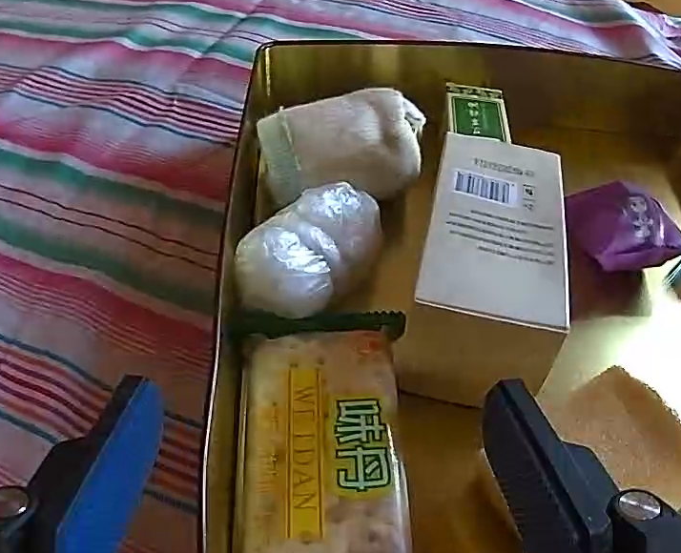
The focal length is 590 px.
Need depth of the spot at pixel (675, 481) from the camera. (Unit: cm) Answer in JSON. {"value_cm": 15.2}
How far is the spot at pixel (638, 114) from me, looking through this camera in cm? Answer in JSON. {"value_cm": 31.1}
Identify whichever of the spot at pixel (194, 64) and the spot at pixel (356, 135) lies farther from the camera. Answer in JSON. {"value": "spot at pixel (194, 64)"}
